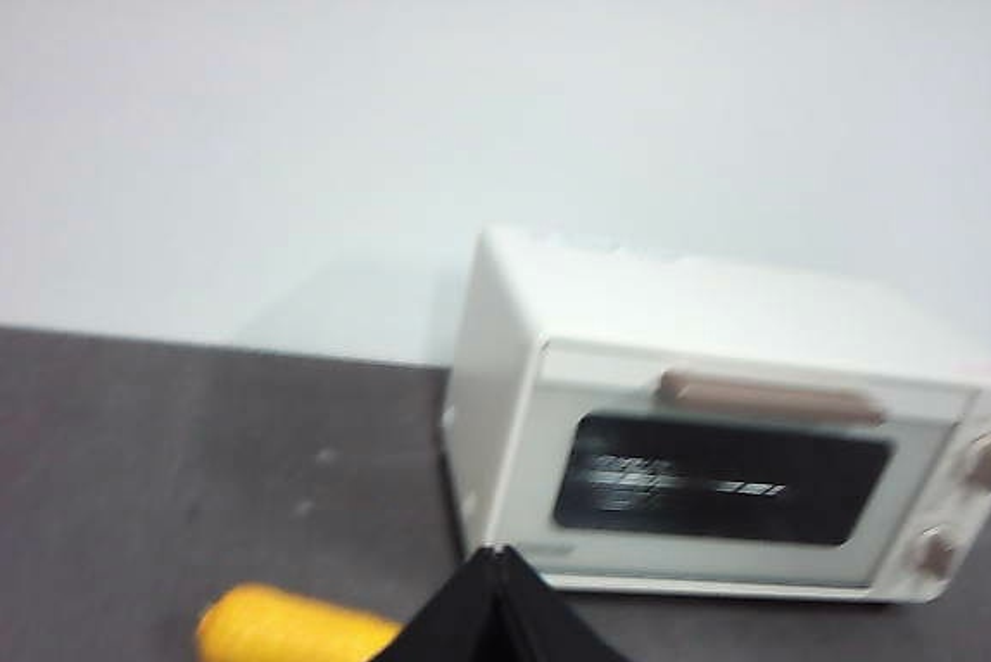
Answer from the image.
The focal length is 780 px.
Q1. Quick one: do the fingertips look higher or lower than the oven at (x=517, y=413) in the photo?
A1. In the photo, the fingertips appear lower than the oven at (x=517, y=413).

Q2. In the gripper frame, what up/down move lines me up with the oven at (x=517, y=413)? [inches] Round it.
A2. The gripper's vertical error to the oven at (x=517, y=413), expressed in its own frame, is 4 in down.

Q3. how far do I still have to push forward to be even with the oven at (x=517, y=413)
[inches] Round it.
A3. 13 in more.

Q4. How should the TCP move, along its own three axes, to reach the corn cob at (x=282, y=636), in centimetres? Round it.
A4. Move 12 cm to the left, 19 cm down and 25 cm forward.

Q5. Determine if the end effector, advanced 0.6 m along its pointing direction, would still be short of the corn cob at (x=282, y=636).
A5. No.

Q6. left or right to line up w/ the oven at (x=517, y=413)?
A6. Right, judging by the image.

